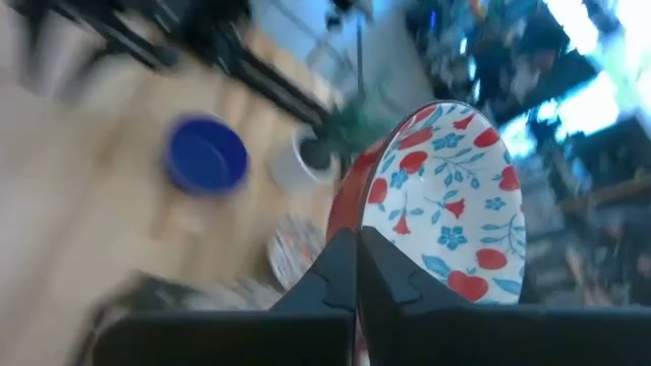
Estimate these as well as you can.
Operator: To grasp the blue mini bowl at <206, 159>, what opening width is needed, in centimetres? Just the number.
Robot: 10.9
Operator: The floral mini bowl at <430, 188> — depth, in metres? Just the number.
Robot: 0.189
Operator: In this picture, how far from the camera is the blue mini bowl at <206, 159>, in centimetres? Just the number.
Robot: 49.7
